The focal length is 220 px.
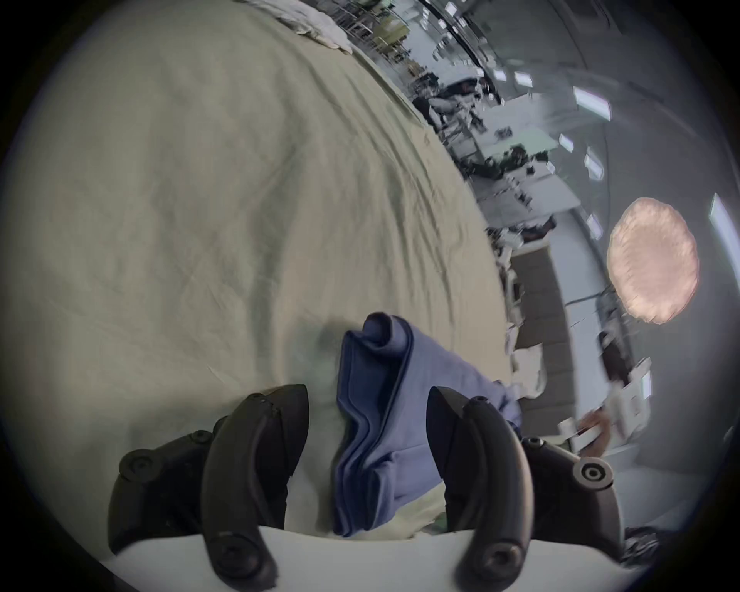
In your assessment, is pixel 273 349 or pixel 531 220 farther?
pixel 531 220

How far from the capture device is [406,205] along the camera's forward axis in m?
0.214

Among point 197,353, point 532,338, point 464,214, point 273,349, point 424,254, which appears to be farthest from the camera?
point 532,338

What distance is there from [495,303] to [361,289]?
659 millimetres

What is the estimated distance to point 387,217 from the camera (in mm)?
176

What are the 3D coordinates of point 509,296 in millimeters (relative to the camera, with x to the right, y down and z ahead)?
(663, -2, 907)

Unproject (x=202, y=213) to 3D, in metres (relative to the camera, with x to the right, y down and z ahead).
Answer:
(-0.067, -0.033, 0.066)

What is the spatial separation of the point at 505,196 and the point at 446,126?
171.2cm

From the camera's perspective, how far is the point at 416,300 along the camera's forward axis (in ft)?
0.616

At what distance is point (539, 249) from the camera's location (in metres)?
1.159

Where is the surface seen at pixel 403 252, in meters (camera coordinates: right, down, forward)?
(0.028, -0.038, 0.185)

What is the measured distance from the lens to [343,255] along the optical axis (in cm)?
12.7

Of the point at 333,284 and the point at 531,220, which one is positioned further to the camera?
the point at 531,220

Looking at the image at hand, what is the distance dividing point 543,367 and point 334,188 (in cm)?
124.3

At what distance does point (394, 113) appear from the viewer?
0.288 meters

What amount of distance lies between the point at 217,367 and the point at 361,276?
0.096 meters

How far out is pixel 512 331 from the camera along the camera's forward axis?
75.4 cm

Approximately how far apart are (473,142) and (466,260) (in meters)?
4.038

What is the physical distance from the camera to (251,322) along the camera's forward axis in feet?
0.263

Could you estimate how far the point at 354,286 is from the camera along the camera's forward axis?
13.1cm

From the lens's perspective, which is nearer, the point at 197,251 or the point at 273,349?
the point at 197,251

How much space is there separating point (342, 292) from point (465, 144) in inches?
181.73

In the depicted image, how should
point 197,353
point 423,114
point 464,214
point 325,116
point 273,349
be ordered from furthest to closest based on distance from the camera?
point 423,114 > point 464,214 > point 325,116 > point 273,349 > point 197,353
